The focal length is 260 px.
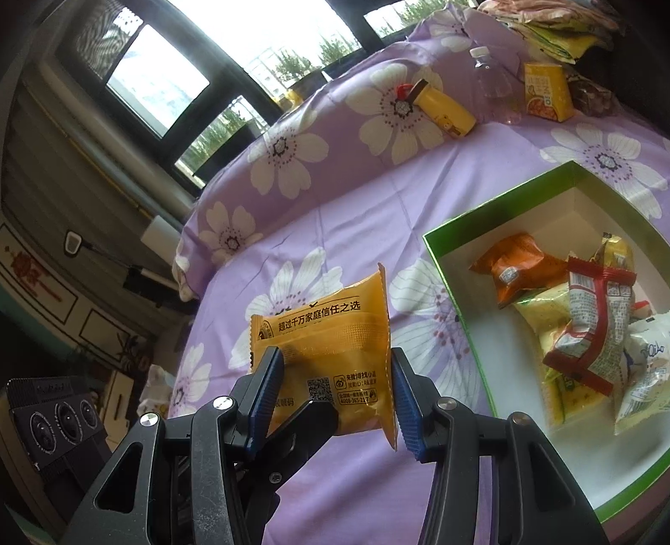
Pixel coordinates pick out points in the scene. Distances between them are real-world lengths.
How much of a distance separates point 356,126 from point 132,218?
1308 mm

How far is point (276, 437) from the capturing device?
8.2 cm

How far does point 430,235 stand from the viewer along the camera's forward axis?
231mm

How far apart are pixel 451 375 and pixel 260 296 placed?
37.4cm

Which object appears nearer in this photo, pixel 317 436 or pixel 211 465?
pixel 211 465

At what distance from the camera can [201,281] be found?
0.731 meters

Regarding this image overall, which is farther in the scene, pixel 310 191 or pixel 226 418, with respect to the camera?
pixel 310 191

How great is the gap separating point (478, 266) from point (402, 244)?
128 mm

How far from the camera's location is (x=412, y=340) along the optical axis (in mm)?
253

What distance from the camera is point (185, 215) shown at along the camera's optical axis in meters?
1.258

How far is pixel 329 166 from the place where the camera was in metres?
0.562

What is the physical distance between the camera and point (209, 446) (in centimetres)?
5.2

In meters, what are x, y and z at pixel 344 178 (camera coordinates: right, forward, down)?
(0.020, 0.556, -0.209)

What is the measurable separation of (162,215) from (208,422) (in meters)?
1.434

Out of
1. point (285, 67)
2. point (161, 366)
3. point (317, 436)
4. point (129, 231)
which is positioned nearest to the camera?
point (317, 436)

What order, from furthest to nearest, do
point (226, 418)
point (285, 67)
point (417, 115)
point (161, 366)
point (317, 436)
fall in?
point (161, 366) → point (285, 67) → point (417, 115) → point (317, 436) → point (226, 418)

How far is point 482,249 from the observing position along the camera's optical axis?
0.236m

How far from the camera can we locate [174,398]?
17.94 inches

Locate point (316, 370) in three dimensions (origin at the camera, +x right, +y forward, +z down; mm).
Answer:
(-8, 104, 41)

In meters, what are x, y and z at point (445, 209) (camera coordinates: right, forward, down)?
(0.150, 0.329, -0.087)

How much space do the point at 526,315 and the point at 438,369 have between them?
0.095 m

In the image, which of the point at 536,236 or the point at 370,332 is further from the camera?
the point at 536,236

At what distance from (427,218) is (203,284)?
668mm
